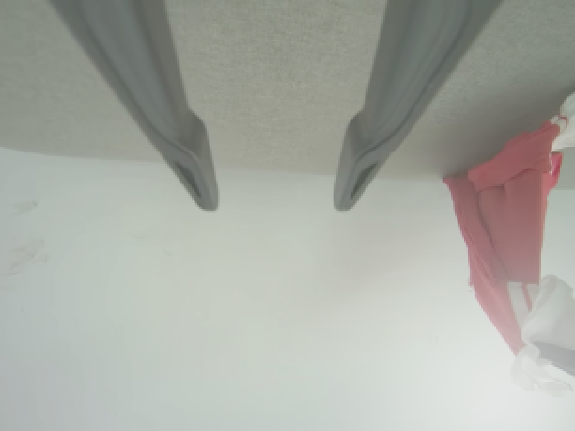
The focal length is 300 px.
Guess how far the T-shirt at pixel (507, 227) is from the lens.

The T-shirt at pixel (507, 227) has a depth from the camera of 311mm.

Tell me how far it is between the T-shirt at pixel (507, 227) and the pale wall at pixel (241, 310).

The distance from the T-shirt at pixel (507, 227) to the pale wall at pixel (241, 310) is 398mm.

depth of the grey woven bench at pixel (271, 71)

The estimated depth of the grey woven bench at pixel (271, 71) from the camera is 258mm.

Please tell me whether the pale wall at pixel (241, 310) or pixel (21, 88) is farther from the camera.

In terms of distance to the camera, between the pale wall at pixel (241, 310) and pixel (21, 88) the larger belongs to the pale wall at pixel (241, 310).

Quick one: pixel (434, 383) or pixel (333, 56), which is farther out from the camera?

As for pixel (333, 56) and pixel (434, 383), the farther away is pixel (434, 383).

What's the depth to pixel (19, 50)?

Along the camera's viewing axis, pixel (19, 50) is 232mm out.

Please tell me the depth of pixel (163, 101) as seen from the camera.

Pixel (163, 101) lies at roughly 67mm from the camera.

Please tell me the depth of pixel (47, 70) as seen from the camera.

Seen from the camera, pixel (47, 70) lies at a depth of 250mm.

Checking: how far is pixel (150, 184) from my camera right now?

The distance from the camera to pixel (150, 184) is 548mm.

